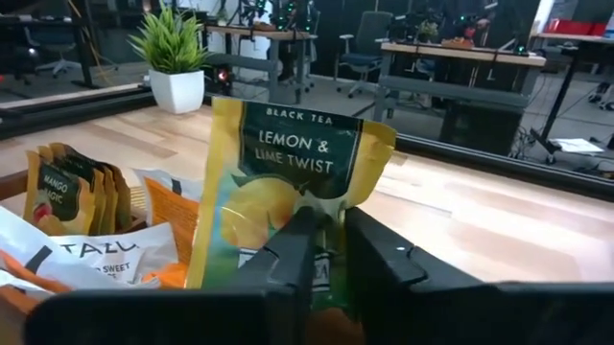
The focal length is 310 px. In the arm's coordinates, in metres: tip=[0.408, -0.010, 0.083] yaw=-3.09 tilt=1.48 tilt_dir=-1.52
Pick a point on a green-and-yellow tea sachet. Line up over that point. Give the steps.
Green-and-yellow tea sachet: at (297, 158)
Where the gripper would land: (336, 225)
Error right in the image ≈ -0.014 m
Error up in the image ≈ 0.007 m
Image right, in the arm's axes = (cos(yaw), sin(yaw)) = (cos(-3.09), sin(-3.09)) = (-0.999, -0.052)
Image up, in the arm's axes = (-sin(yaw), cos(yaw)) = (0.052, -0.999)
Move = error right × image right + error up × image up = -0.014 × (-0.999, -0.052) + 0.007 × (0.052, -0.999) = (0.014, -0.006) m
New position = tip + move = (0.408, -0.010) + (0.014, -0.006) = (0.422, -0.016) m
Distance to move = √(0.014² + (-0.006)²) = 0.015 m
Lined up before the move (within 0.02 m)? 0.015 < 0.02, so yes
